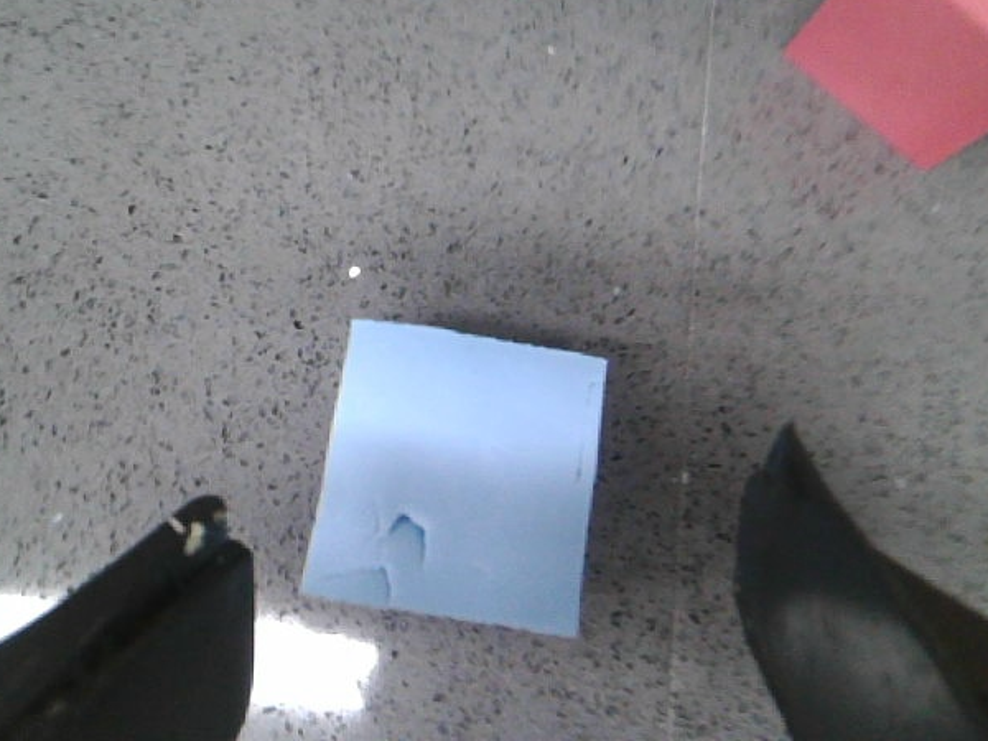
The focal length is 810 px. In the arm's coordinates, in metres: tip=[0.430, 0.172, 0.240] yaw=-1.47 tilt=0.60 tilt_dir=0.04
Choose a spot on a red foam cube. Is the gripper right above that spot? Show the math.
Red foam cube: pixel (903, 41)
Spot straight below the gripper: (480, 540)
Gap right in the image ~ 0.125 m
Gap up in the image ~ 0.136 m
Image right, in the arm's axes = (cos(yaw), sin(yaw)) = (cos(-1.47), sin(-1.47)) = (0.101, -0.995)
Image up, in the arm's axes = (-sin(yaw), cos(yaw)) = (0.995, 0.101)
Move = gap right * image right + gap up * image up = 0.125 * (0.101, -0.995) + 0.136 * (0.995, 0.101) = (0.148, -0.111) m
New position = tip + move = (0.430, 0.172) + (0.148, -0.111) = (0.578, 0.061) m
Distance to move = sqrt(0.148**2 + (-0.111)**2) = 0.185 m
Lined up (within 0.02 m)? 0.185 >= 0.02, so no
